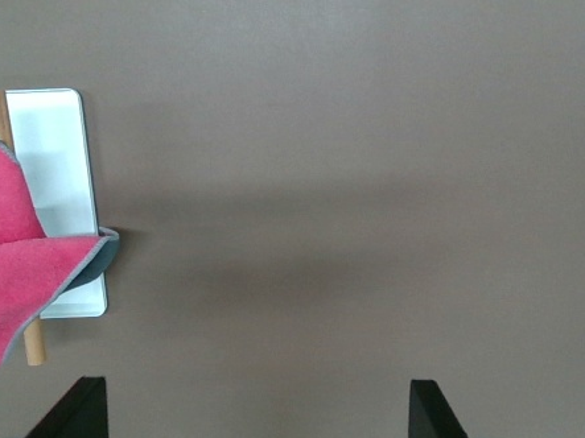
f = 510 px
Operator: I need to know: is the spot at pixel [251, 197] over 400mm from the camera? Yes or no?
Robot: Yes.
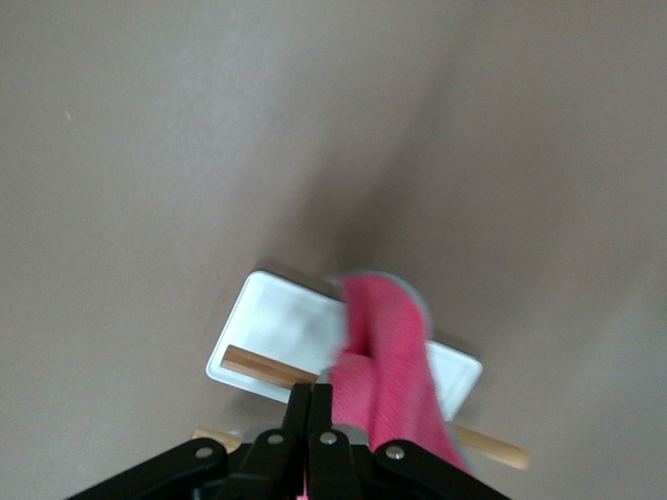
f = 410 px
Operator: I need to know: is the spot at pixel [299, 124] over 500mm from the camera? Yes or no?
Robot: No.
